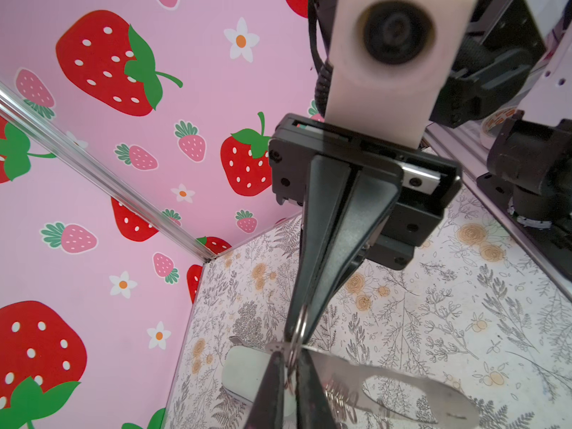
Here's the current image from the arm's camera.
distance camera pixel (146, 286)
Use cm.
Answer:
Pixel (146, 286) sits about 63.2 cm away.
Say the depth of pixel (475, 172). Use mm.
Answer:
The depth is 435 mm.
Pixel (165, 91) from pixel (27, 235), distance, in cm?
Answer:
Around 37.6 cm, point to point.
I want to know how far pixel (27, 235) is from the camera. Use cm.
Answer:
Looks like 47.7 cm.
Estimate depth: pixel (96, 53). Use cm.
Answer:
I'd say 48.5 cm.
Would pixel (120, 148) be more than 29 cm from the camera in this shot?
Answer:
Yes
